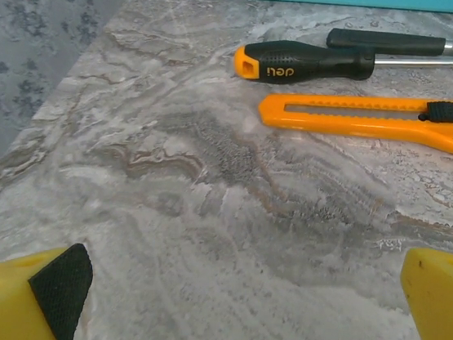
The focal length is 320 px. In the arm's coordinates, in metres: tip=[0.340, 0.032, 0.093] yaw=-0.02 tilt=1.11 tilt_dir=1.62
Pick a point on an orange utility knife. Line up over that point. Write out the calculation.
Orange utility knife: at (364, 117)
Where the gripper would land: (263, 316)
Gap right in the image ≈ 0.069 m
Gap up in the image ≈ 0.109 m
Image right, in the arm's axes = (cos(yaw), sin(yaw)) = (cos(-0.02), sin(-0.02)) = (1.000, -0.020)
Image up, in the arm's axes = (-sin(yaw), cos(yaw)) = (0.020, 1.000)
Move = gap right · image right + gap up · image up = 0.069 · (1.000, -0.020) + 0.109 · (0.020, 1.000) = (0.071, 0.108) m
Target = tip + move = (0.340, 0.032) + (0.071, 0.108) = (0.411, 0.140) m
Distance to move = √(0.071² + 0.108²) = 0.129 m
Lined up already (within 0.02 m)? 0.129 ≥ 0.02, so no
